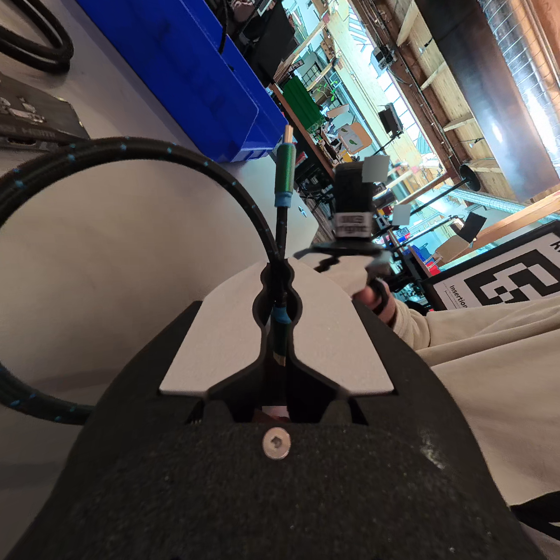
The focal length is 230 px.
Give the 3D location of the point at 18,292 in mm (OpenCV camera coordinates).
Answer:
(-131, 6, 118)

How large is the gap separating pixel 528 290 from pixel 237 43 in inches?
150.38

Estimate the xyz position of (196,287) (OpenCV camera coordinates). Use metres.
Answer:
(-0.074, 0.007, 0.209)

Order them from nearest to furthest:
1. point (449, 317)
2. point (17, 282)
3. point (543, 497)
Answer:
point (17, 282), point (543, 497), point (449, 317)

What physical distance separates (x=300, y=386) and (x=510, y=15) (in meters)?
4.185

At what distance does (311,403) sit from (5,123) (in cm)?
22.0

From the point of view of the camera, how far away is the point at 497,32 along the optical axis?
8.087 ft

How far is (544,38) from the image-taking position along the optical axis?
95.15 inches

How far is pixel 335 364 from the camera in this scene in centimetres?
7.0

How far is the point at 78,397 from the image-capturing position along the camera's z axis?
0.379 ft

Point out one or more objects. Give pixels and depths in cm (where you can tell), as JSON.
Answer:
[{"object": "black switch", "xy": [33, 130], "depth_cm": 14.7}, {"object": "blue bin", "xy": [187, 69], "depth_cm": 28.9}, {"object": "framed marker board", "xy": [500, 281], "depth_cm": 55.6}, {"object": "cream sleeve", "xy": [484, 348], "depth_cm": 29.2}, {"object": "black braided HDMI cable", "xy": [151, 145]}]

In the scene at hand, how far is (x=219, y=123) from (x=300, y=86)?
1518 millimetres

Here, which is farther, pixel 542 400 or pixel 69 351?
pixel 542 400

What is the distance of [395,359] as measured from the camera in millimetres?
71

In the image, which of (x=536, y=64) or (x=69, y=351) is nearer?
(x=69, y=351)

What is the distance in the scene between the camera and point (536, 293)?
1.641 ft

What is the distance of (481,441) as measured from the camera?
0.741 ft

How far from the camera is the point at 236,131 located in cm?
31.1
